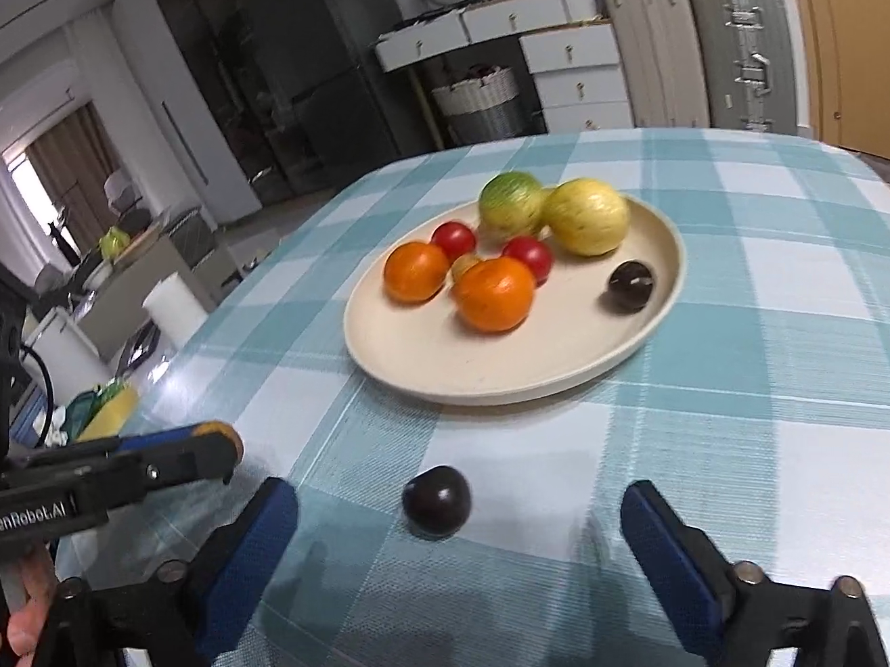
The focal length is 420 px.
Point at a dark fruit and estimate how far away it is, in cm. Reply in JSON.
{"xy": [436, 499], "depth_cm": 14.5}
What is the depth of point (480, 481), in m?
0.167
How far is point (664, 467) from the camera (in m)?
0.143
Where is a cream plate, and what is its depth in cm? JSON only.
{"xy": [417, 350], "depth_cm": 23.2}
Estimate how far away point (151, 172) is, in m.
2.260
